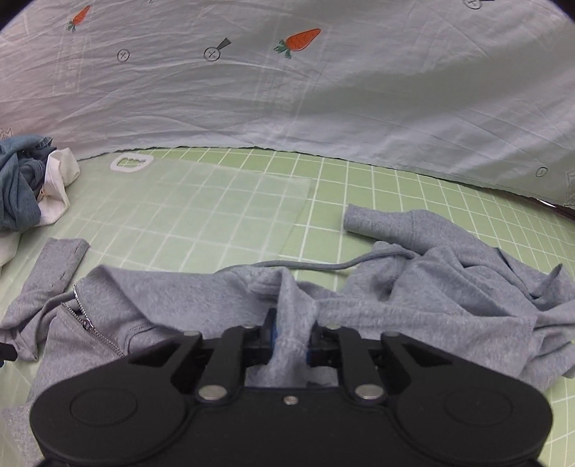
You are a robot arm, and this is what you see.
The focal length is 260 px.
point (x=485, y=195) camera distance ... 36.5 cm
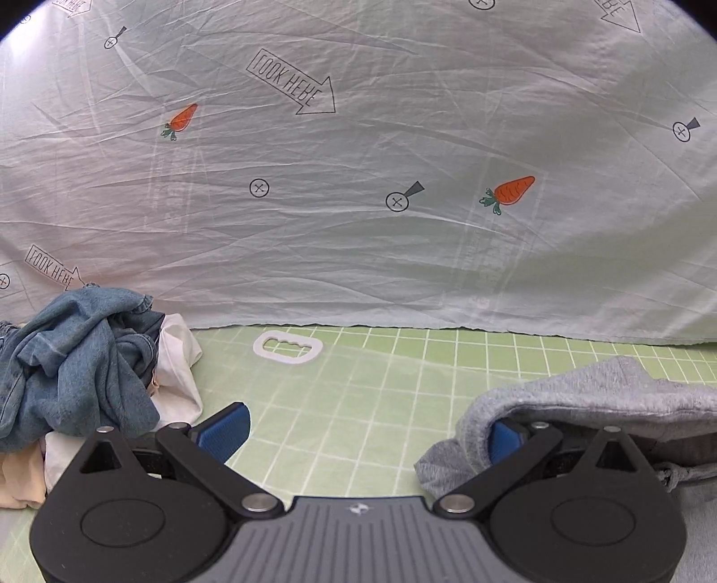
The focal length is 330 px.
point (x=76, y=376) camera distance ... 23.4 cm
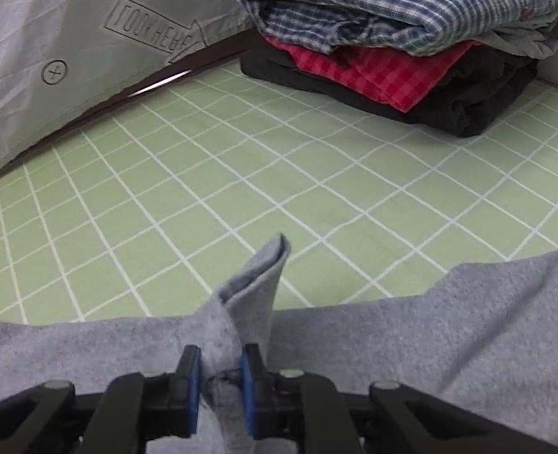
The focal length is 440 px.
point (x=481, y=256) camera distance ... 25.5 cm
